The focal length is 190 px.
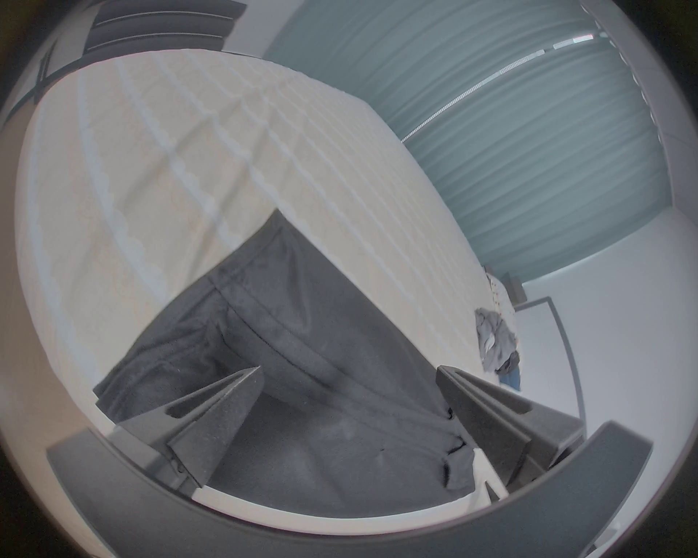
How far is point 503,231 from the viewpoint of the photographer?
1.27 metres

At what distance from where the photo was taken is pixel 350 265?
0.24 m

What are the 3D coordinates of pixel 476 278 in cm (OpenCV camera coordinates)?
(67.9, -0.9, 87.6)

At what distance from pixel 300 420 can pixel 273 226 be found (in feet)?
0.56

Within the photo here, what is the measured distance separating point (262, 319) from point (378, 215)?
286mm

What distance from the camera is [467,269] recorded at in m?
0.77

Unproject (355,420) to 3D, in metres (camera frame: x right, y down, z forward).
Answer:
(0.008, 0.139, 0.160)

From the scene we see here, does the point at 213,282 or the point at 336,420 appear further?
the point at 336,420

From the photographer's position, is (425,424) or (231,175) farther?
(425,424)

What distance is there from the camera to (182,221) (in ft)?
0.39

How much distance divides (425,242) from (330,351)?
416 millimetres

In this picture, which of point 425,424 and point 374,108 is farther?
point 374,108

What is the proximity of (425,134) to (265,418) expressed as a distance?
1669 millimetres

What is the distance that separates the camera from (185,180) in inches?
4.97

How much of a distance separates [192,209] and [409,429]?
0.34 meters

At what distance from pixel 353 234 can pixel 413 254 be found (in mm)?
180

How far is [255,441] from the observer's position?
0.319ft

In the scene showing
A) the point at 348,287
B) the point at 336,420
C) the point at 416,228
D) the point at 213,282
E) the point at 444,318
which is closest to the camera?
the point at 213,282

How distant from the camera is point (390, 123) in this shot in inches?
45.50

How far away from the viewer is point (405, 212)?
452 mm

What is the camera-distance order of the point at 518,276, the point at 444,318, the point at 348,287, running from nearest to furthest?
1. the point at 348,287
2. the point at 444,318
3. the point at 518,276

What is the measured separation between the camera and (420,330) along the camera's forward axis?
30.1 cm

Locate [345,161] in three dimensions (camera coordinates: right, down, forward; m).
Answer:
(-0.005, -0.237, 0.340)
